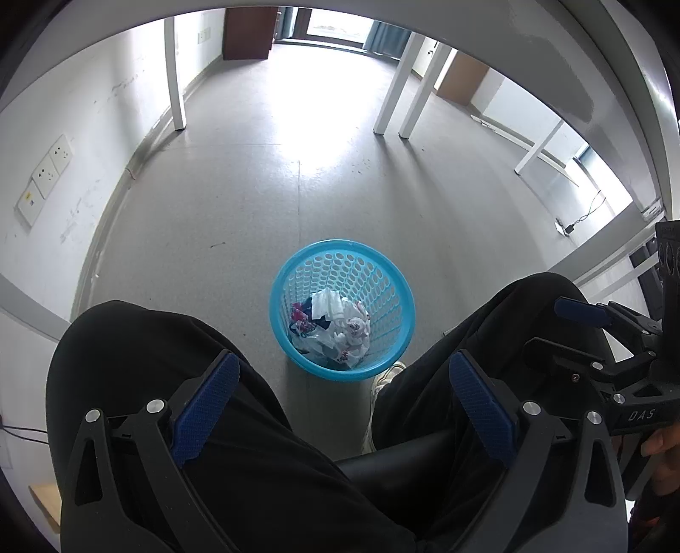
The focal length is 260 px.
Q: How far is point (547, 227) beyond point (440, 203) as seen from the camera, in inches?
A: Point (547, 227) is farther by 9.9 inches.
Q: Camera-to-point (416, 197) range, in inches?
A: 40.9 inches from the camera.
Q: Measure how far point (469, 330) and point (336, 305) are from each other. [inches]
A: roughly 13.5 inches
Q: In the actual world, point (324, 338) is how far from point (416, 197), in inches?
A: Just about 30.0 inches.
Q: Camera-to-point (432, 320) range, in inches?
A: The depth is 31.0 inches.
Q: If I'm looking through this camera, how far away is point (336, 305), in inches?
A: Estimated at 23.6 inches.
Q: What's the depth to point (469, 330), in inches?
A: 12.1 inches.
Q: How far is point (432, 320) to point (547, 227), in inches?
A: Close to 50.7 inches.
